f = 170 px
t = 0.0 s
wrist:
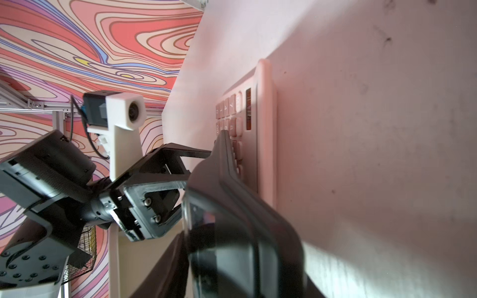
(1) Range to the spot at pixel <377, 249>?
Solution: about 9.3 cm
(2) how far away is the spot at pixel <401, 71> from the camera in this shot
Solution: about 7.9 cm
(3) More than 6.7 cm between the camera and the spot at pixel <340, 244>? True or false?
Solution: true
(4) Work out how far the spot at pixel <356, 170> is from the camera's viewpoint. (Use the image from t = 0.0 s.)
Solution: about 9.9 cm
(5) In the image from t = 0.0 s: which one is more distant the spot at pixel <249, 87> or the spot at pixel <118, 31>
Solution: the spot at pixel <118, 31>
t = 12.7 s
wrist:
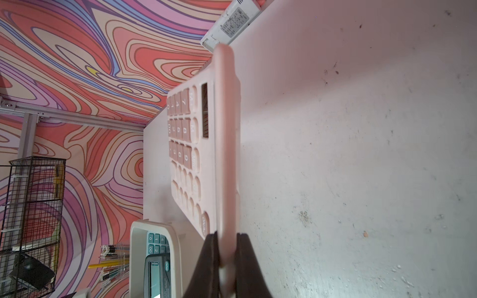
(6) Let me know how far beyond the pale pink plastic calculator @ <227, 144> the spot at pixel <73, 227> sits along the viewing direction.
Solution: about 54.4 cm
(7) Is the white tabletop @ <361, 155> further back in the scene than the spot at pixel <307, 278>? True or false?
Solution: false
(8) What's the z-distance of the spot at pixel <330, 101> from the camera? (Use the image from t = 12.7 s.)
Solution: about 23.6 cm
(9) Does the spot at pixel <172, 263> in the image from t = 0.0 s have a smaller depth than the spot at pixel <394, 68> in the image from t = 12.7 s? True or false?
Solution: true
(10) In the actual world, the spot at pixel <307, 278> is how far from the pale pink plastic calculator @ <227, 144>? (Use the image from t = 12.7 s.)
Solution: about 26.4 cm
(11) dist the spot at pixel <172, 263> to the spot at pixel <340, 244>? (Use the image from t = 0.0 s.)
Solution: about 10.6 cm
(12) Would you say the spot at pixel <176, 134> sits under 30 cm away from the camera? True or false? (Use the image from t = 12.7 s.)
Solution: true
